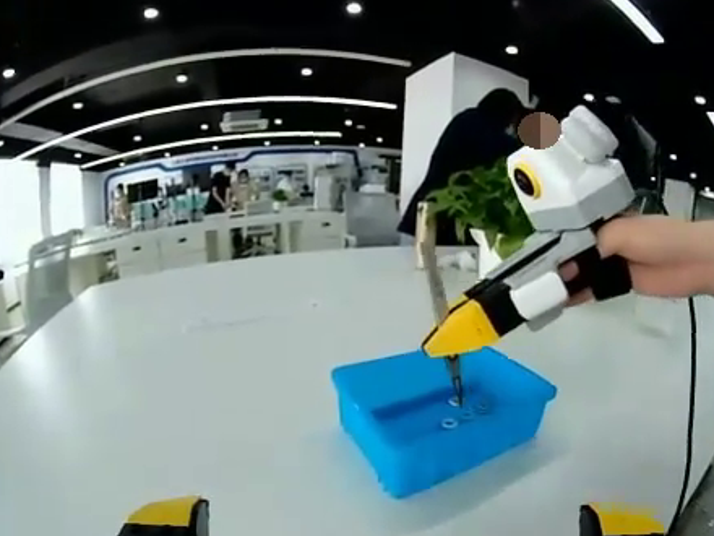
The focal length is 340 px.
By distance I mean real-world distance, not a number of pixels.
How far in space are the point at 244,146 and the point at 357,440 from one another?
213.32 inches

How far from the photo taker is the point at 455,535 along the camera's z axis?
0.17 metres

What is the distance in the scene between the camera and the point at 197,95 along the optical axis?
387.3 cm

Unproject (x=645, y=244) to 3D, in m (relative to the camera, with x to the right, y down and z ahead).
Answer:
(0.180, -0.026, 0.161)

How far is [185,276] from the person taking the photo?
0.89 m

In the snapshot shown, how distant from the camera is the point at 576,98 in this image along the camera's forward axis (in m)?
3.00

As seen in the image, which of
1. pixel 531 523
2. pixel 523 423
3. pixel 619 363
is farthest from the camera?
pixel 619 363

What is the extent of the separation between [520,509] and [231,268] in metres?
0.94

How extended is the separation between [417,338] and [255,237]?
398.8cm

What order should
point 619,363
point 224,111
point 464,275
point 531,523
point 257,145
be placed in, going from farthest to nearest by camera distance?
point 257,145 → point 224,111 → point 464,275 → point 619,363 → point 531,523

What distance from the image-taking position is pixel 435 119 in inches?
117.35

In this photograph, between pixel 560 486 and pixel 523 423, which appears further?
pixel 523 423

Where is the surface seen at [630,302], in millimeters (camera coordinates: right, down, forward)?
(705, 54, 681)

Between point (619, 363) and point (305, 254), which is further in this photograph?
point (305, 254)

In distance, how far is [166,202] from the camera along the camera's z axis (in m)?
4.49

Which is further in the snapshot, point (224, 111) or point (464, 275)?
point (224, 111)

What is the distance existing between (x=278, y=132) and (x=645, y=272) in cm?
543.6

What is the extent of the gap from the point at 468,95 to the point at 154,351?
3.15 meters

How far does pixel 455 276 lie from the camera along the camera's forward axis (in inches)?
33.29

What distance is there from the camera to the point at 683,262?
0.15 metres

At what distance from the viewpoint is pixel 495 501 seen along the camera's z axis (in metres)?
0.19

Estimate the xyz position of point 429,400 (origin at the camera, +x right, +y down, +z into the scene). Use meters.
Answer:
(0.072, 0.133, 0.321)

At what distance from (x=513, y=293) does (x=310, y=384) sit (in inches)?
10.16
